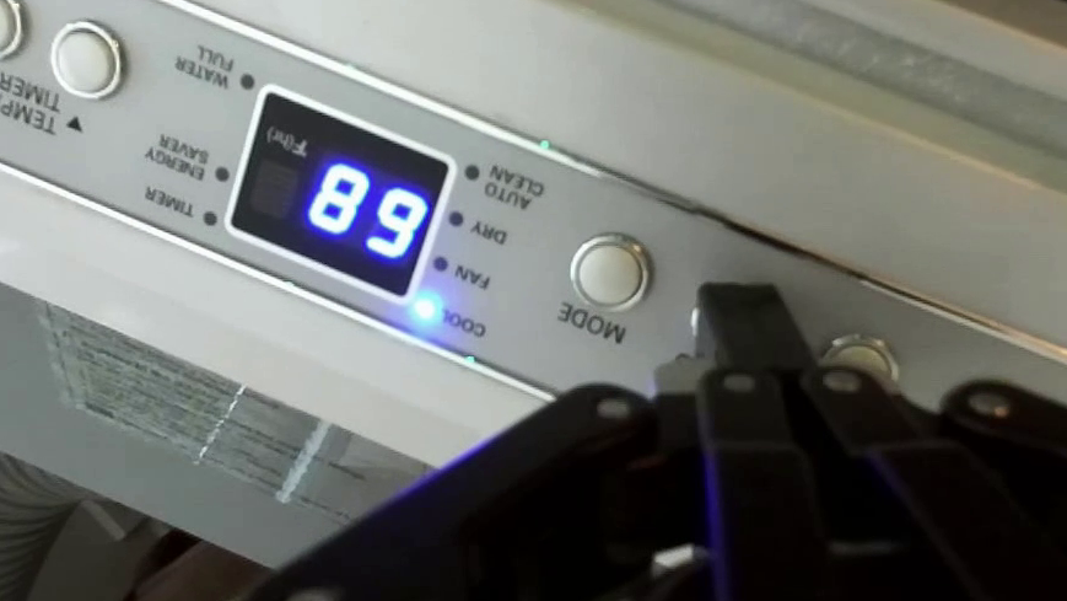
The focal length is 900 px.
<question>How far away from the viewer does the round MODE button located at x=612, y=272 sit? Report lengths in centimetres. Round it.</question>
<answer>I'd estimate 18 cm.</answer>
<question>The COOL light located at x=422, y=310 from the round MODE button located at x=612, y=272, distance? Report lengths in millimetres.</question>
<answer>About 40 mm apart.</answer>
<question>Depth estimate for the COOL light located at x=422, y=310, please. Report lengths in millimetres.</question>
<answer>About 185 mm.</answer>
